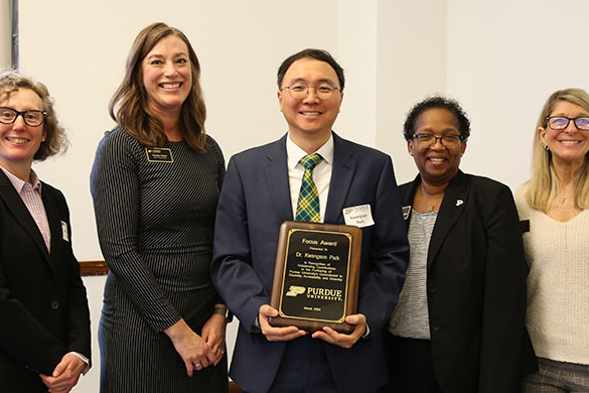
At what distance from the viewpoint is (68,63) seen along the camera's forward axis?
355cm

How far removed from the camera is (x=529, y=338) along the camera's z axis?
2007 millimetres

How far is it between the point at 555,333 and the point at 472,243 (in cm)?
41

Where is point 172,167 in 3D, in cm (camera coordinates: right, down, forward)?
(-41, -10, 192)

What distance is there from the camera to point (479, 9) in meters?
3.73

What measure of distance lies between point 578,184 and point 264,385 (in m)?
1.29

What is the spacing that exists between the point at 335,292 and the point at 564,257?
84 cm

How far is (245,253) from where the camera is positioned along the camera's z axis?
1.81 metres

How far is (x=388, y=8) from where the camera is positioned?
3825 mm

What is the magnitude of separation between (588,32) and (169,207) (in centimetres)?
238

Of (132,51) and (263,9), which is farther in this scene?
(263,9)

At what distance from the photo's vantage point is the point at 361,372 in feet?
5.79

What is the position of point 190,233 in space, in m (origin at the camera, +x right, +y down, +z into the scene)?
(-0.35, 0.13, 1.93)

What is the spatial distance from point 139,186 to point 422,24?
8.94 feet

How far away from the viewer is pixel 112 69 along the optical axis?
3660 mm

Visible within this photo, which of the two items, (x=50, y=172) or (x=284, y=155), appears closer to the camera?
(x=284, y=155)

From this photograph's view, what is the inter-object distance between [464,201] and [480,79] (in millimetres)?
1945

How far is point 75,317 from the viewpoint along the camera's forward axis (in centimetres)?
194

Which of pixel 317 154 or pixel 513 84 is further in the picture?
pixel 513 84

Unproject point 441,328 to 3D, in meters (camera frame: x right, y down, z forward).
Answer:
(0.50, 0.44, 1.94)

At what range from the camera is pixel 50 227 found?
189 centimetres
